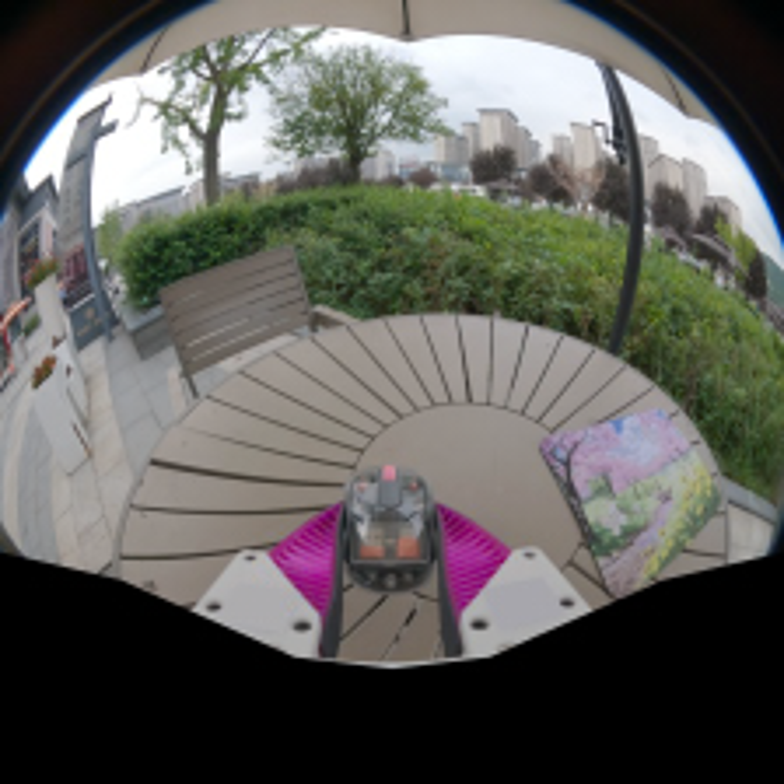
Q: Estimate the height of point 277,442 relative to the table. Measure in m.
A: 0.000 m
